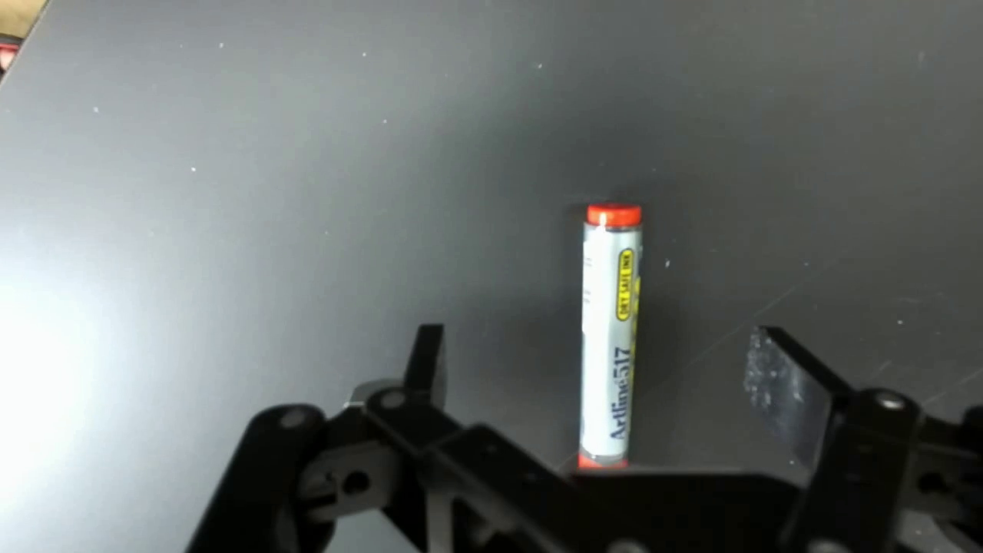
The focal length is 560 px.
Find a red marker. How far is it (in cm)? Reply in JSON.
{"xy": [610, 338], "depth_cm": 19.0}
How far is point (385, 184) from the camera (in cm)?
19.8
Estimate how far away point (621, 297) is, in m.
0.19
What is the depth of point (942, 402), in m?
0.21
